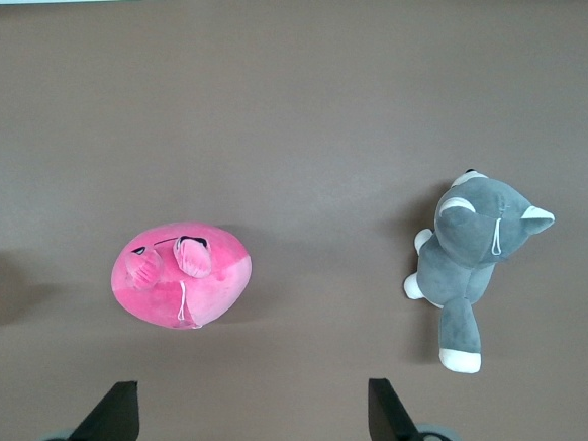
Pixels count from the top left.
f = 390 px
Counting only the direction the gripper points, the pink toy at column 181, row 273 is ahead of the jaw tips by three hundred one millimetres.
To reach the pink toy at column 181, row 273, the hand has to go left.
